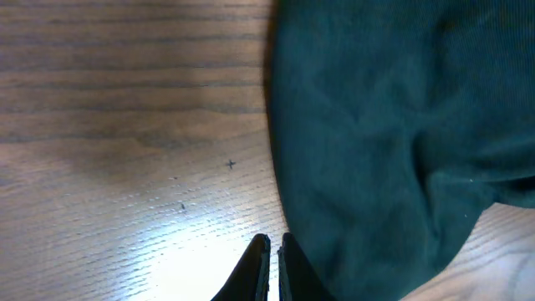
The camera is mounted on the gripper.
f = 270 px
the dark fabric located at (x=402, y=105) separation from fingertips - 160 mm
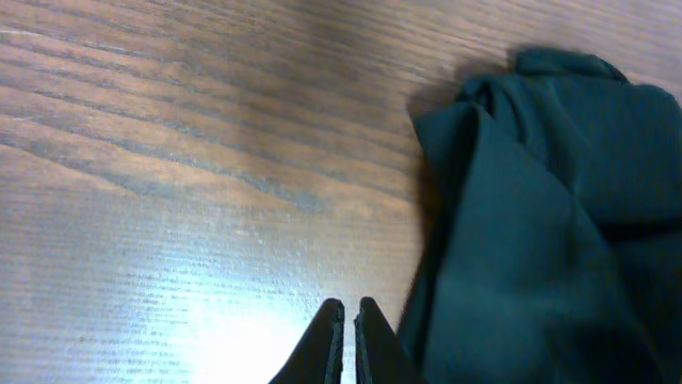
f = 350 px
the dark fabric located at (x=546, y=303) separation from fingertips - 185 mm
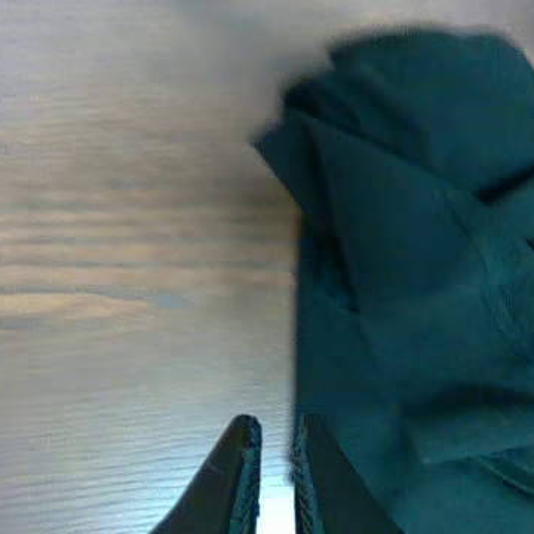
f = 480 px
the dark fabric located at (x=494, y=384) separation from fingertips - 199 mm
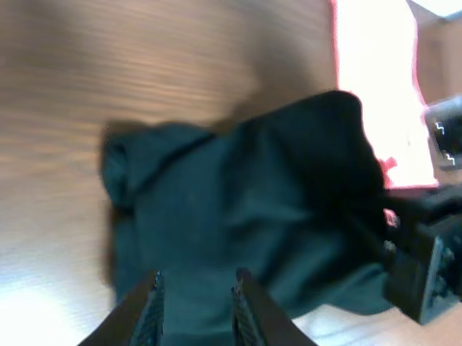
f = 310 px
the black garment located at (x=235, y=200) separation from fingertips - 218 mm
